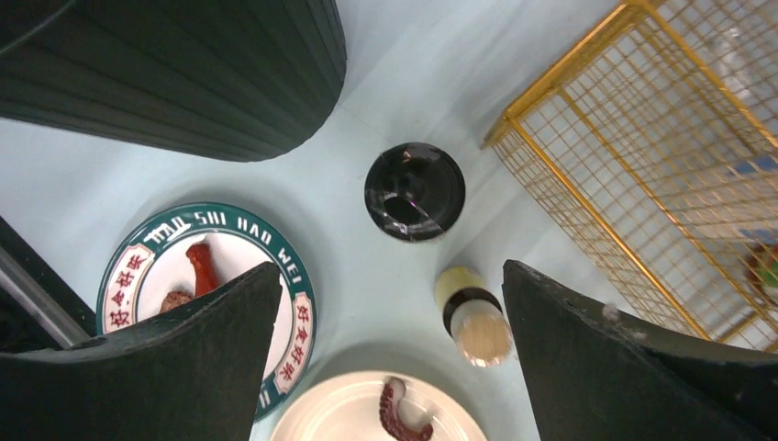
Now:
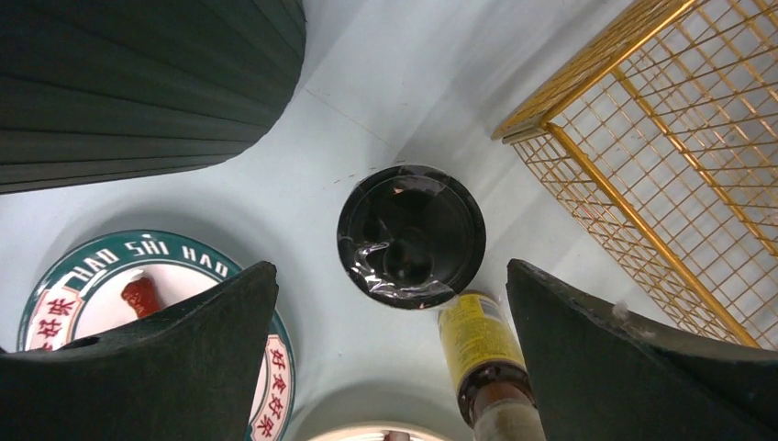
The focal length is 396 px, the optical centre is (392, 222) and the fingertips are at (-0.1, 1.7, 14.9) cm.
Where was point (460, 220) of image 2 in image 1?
[448, 179]
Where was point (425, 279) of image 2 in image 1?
[423, 218]
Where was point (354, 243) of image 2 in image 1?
[376, 193]
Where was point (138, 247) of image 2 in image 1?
[203, 217]
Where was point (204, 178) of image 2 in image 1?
[258, 169]
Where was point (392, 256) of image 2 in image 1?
[401, 201]
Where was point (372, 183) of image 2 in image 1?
[390, 153]
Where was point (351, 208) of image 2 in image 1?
[375, 170]
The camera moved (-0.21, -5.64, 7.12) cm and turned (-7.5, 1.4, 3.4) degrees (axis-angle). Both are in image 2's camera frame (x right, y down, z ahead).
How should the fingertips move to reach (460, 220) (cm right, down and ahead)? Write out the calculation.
Match in image 1: (448, 179)
Lens distortion: small
Corrected for the turn = (448, 179) rotated by (7.5, -1.4, -3.4) degrees = (435, 123)
Disparity in y = 123 − 220 = -97 px
Pixels from centre = 123 − 222 = -99 px
Depth = (focal length × move down − pixels from centre × move ahead) ÷ disparity = (396 × (-5.64) − (-99) × 7.12) ÷ (-97) = (-2233.44 − (-704.88)) ÷ (-97) = -1528.56 ÷ (-97) = 15.8 cm
Right of the camera = (x − centre x) × depth ÷ focal length = (460 − 392) × 15.8 ÷ 396 = 2.7 cm
Down from the camera = (y − centre y) × depth ÷ focal length = (220 − 222) × 15.8 ÷ 396 = -0.1 cm
Offset = (right, down, depth) − fingertips = (2.7, -0.1, 15.8) − (-0.1, 1.7, 14.9) = (2.8, -1.8, 0.9) cm
If I closed now, would that point be between the fingertips? no
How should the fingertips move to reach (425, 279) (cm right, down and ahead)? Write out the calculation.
Match in image 1: (423, 218)
Lens distortion: small
Corrected for the turn = (423, 218) rotated by (7.5, -1.4, -3.4) degrees = (412, 164)
Disparity in y = 164 − 279 = -115 px
Pixels from centre = 164 − 222 = -58 px
Depth = (focal length × move down − pixels from centre × move ahead) ÷ disparity = (396 × (-5.64) − (-58) × 7.12) ÷ (-115) = (-2233.44 − (-412.96)) ÷ (-115) = -1820.48 ÷ (-115) = 15.8 cm
Right of the camera = (x − centre x) × depth ÷ focal length = (425 − 392) × 15.8 ÷ 396 = 1.3 cm
Down from the camera = (y − centre y) × depth ÷ focal length = (279 − 222) × 15.8 ÷ 396 = 2.3 cm
Offset = (right, down, depth) − fingertips = (1.3, 2.3, 15.8) − (-0.1, 1.7, 14.9) = (1.4, 0.6, 0.9) cm
If I closed now, would that point be between the fingertips? maybe
